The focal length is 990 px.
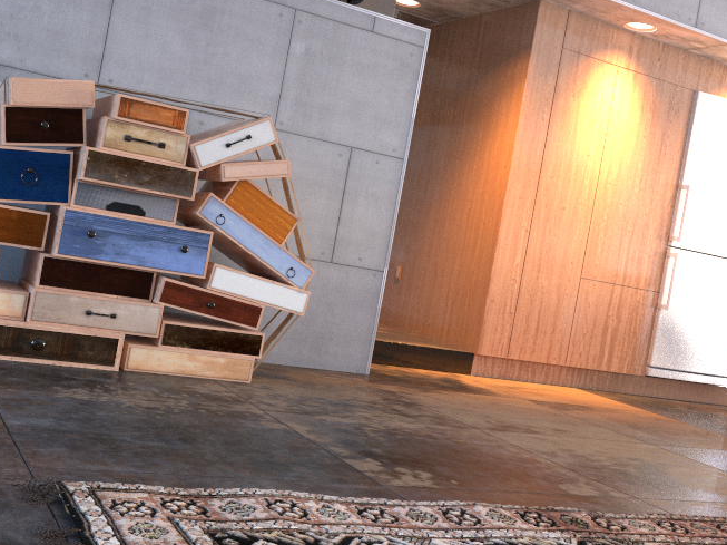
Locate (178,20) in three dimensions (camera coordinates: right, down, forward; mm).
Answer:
(-997, -1357, 5314)

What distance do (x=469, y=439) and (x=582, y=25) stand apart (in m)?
3.91

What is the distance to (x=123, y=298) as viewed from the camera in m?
4.64

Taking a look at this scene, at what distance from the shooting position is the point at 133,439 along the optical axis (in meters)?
3.25

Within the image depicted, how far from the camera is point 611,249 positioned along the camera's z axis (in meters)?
7.43

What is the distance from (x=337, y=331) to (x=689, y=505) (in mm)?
2638

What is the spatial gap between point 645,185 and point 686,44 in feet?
3.64

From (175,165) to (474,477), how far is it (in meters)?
2.05

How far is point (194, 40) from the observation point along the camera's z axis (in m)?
5.36

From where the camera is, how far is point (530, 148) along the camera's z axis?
276 inches

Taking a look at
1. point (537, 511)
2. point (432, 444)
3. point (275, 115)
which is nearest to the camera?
point (537, 511)

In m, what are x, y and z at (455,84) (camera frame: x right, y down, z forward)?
(0.73, -1.50, 7.78)

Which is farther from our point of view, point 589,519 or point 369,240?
point 369,240

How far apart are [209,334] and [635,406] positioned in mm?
3460

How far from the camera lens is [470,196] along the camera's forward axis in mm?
7353

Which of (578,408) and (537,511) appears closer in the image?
(537,511)

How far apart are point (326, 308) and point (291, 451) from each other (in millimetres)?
2437

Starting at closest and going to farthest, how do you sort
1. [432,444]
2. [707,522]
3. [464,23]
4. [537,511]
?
[537,511] → [707,522] → [432,444] → [464,23]

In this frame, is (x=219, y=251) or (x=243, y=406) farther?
(x=219, y=251)

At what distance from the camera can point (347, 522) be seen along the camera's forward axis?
2625mm

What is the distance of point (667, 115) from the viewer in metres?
7.56

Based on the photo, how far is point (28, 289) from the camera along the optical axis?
14.8ft

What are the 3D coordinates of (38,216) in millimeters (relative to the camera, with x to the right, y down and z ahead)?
(-1452, -250, 4446)
